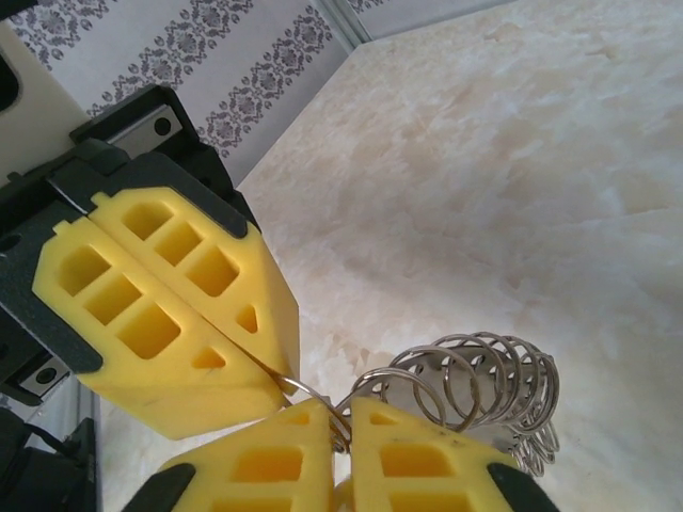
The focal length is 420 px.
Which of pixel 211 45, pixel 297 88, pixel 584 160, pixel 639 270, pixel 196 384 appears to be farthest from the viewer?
pixel 297 88

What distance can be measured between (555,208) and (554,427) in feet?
0.471

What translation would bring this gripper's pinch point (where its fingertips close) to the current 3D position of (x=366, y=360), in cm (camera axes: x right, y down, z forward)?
(1.7, 3.7, 21.1)

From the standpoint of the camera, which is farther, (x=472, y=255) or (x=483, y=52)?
(x=483, y=52)

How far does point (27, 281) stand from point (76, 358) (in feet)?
0.078

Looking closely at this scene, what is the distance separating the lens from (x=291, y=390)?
0.093m

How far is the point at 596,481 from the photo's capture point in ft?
0.590

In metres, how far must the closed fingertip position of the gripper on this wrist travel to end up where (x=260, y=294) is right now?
0.033

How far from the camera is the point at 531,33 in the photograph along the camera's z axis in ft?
1.381

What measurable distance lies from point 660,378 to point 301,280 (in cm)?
30.1

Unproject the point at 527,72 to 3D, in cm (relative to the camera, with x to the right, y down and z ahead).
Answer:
(17.3, -17.5, 38.7)

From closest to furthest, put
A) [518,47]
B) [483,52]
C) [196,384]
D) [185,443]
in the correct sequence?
1. [196,384]
2. [185,443]
3. [518,47]
4. [483,52]

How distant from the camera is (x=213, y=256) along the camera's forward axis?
0.101 metres

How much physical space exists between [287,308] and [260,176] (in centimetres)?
60.7

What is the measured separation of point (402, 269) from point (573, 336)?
14.1 cm

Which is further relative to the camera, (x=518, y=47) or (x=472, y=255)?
(x=518, y=47)

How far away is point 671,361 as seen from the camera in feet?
0.617

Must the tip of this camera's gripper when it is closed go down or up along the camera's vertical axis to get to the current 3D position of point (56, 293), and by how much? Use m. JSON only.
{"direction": "up", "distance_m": 0.028}

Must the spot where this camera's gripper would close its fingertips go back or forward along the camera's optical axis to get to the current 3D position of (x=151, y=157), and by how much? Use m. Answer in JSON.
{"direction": "forward", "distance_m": 0.020}

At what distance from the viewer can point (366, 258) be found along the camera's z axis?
376 mm

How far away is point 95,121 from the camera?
0.429 feet

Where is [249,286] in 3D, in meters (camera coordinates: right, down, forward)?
(-0.021, 0.006, 0.096)

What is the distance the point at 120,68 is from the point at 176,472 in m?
0.737

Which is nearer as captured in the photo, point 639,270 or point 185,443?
point 639,270

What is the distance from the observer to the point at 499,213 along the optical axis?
1.005 ft

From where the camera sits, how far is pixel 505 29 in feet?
1.509

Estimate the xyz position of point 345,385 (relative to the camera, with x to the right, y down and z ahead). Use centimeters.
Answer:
(0.3, 9.1, 30.4)
